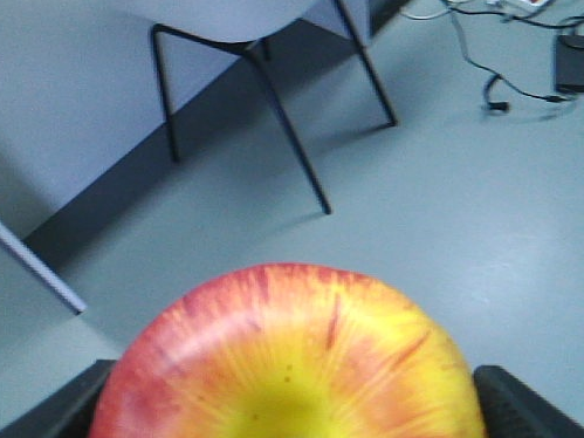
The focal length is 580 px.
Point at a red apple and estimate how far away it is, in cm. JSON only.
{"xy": [289, 421], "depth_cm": 9.9}
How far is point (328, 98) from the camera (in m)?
1.74
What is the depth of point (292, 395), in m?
0.10
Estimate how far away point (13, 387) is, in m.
1.37
